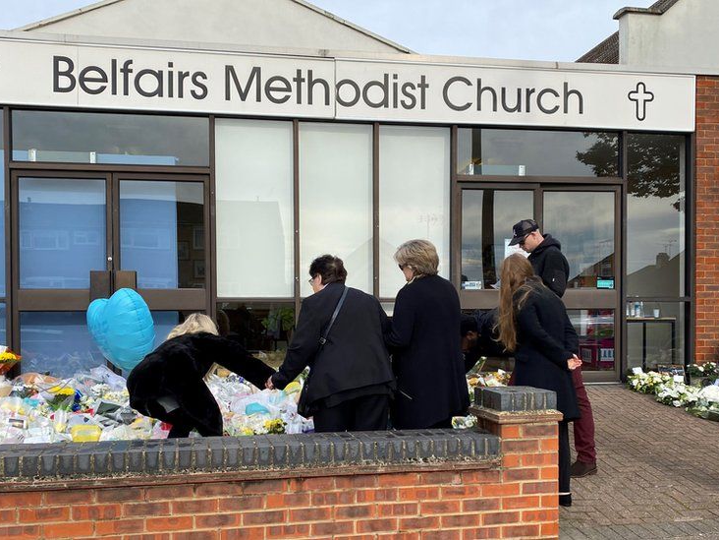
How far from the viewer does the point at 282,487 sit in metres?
3.32

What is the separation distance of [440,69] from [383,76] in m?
0.69

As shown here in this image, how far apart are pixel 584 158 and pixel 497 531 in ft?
20.8

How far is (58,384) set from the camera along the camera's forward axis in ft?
24.3

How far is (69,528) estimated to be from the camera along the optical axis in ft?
10.4

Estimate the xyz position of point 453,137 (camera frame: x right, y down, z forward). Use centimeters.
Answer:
(112, -159, 861)

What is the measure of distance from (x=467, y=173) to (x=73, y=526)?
6539mm

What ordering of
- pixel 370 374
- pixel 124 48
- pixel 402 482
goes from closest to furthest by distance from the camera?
pixel 402 482
pixel 370 374
pixel 124 48

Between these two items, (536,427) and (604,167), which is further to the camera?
(604,167)

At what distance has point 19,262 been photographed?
7860 millimetres

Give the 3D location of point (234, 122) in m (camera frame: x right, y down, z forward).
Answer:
(-1.44, -1.70, 8.29)

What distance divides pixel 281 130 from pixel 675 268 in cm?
521

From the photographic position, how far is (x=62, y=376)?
317 inches

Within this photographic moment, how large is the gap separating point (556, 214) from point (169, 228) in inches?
184

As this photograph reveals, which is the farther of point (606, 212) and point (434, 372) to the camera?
point (606, 212)

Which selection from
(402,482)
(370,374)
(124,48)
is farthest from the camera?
(124,48)

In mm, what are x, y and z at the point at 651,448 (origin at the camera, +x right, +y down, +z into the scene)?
(2491, 1516, 6115)

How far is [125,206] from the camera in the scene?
8.12m

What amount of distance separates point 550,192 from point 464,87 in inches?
66.2

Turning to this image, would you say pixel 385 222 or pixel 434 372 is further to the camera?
pixel 385 222

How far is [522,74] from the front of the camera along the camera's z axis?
858cm

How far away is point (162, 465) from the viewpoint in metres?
3.23

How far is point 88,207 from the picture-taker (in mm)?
8056
